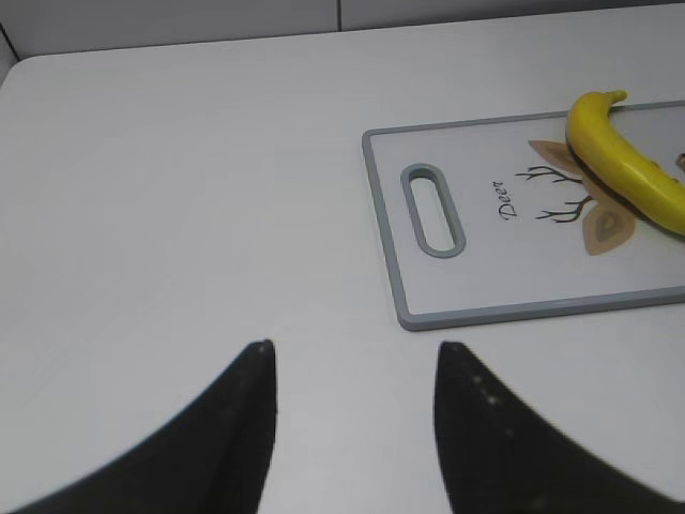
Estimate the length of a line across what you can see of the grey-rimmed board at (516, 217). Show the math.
True size ≈ 21.3 cm
Opposite edges: (380, 232), (628, 205)
Size in the image = √((628 - 380)² + (232 - 205)²) = 249 px
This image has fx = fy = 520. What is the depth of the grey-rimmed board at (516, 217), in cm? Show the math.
Depth = focal length · true size / size in the image = 520 · 21.3 / 249 = 44.5 cm
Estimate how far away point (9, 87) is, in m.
0.596
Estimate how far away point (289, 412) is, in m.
0.347
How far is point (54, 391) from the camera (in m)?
0.360
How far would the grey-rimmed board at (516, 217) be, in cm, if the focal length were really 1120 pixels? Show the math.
Depth = focal length · true size / size in the image = 1120 · 21.3 / 249 = 95.8 cm
